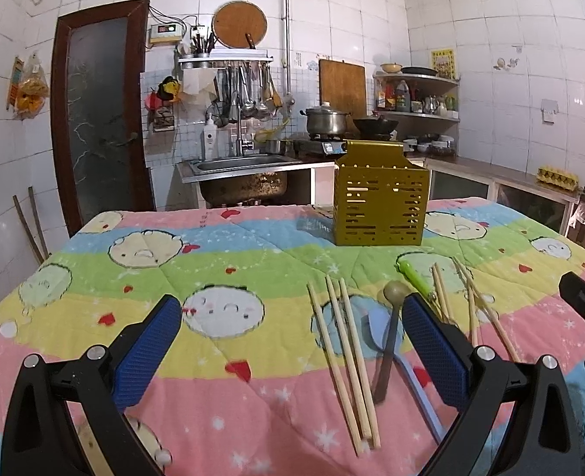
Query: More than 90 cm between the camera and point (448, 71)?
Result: yes
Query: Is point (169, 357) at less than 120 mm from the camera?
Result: no
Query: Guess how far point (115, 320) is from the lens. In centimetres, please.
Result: approximately 24.3 cm
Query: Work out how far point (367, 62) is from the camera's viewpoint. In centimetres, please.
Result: approximately 181.7 cm
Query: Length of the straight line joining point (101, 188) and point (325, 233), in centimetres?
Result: approximately 156.8 cm
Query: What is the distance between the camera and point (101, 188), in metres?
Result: approximately 1.360 m
